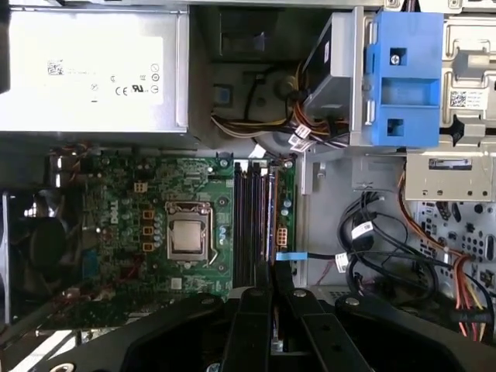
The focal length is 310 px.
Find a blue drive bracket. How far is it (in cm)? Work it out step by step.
Location: (404, 63)
Edges: (365, 78), (440, 80)
Apparent size = sqrt((440 - 365)**2 + (80 - 78)**2) = 75 px
True size ~ 4.5 cm
Depth = focal length * true size / apparent size = 310 * 4.5 / 75 = 18.6 cm
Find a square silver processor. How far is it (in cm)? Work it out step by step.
Location: (190, 221)
Edges: (189, 201), (189, 260)
Apparent size = 260 - 201 = 59 px
True size ~ 6.6 cm
Depth = focal length * true size / apparent size = 310 * 6.6 / 59 = 34.7 cm
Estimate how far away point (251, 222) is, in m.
0.338
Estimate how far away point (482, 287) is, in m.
0.238
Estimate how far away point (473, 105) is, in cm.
19.7
